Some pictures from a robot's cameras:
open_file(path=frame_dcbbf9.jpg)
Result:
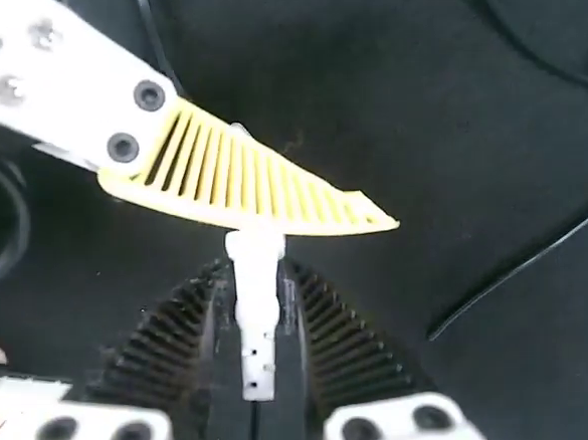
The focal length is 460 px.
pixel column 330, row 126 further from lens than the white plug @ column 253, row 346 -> yes
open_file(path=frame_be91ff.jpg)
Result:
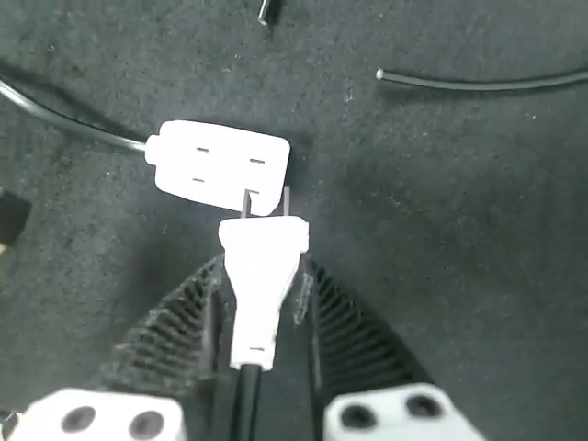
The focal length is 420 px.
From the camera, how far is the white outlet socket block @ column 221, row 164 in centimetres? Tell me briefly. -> It's about 16.2cm away.
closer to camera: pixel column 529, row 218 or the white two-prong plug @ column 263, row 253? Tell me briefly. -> The white two-prong plug @ column 263, row 253 is closest.
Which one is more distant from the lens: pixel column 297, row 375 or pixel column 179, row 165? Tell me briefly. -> Pixel column 297, row 375 sits farther back.
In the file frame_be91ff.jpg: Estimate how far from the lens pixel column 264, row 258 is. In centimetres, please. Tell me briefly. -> Somewhere near 11.7cm.
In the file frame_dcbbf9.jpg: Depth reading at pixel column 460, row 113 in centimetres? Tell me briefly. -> Pixel column 460, row 113 sits about 23.9cm away.
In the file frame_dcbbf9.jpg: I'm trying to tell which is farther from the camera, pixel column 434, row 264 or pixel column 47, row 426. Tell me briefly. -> Pixel column 434, row 264, I'd say.
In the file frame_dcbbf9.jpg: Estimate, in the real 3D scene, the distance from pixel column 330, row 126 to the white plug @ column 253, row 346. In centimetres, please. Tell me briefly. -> About 13.8cm apart.
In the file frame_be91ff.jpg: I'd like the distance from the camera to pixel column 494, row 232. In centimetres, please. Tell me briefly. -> It's about 17.9cm away.
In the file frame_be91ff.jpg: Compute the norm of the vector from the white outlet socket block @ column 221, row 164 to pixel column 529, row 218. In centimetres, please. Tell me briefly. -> Roughly 12.9cm.
